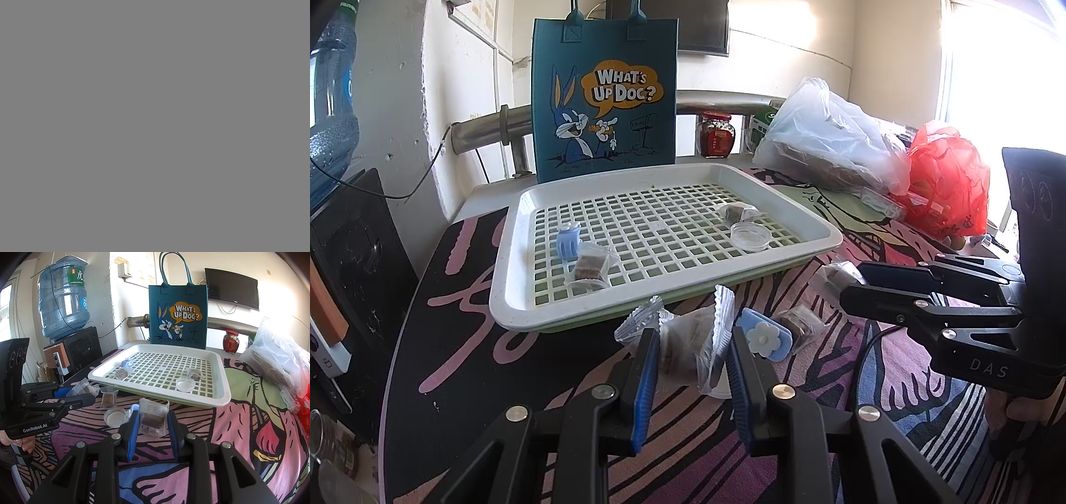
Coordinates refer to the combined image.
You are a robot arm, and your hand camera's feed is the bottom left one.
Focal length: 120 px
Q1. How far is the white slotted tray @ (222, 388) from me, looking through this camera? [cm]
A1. 19.8 centimeters

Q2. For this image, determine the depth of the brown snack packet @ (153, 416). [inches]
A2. 4.6 inches

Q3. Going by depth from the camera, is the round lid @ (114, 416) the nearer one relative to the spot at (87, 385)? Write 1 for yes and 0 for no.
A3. 0

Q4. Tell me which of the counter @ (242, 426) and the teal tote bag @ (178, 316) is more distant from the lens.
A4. The teal tote bag

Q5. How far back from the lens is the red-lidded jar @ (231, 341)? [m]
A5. 0.429 meters

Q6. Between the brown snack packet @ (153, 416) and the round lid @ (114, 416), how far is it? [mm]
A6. 109 millimeters

